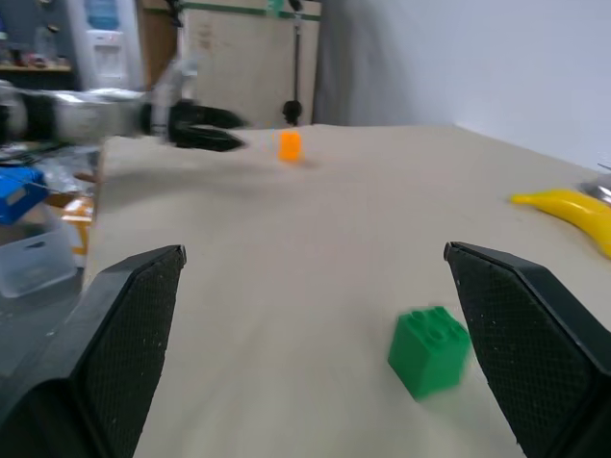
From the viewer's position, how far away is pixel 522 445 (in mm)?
70

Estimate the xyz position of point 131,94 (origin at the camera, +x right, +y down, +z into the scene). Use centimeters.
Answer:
(-21.1, -16.3, 45.2)

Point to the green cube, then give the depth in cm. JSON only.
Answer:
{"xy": [429, 349], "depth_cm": 20.1}

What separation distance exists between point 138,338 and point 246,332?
19.8cm

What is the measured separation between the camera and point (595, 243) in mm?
415

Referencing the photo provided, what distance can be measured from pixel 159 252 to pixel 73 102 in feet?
1.332

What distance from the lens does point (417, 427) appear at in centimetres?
20.6

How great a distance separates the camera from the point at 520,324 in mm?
71

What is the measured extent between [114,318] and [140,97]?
18.12 inches

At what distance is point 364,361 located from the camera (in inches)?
9.71

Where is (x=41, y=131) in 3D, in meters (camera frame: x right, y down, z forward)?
(-0.276, -0.102, 0.388)

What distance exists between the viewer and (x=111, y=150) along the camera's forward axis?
1.883 ft

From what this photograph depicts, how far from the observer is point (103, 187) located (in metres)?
0.459

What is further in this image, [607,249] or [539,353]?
[607,249]

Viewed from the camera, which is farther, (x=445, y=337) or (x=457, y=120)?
(x=457, y=120)

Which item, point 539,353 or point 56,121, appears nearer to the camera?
point 539,353

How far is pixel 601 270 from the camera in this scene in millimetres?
366

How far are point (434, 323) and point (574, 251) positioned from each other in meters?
0.280
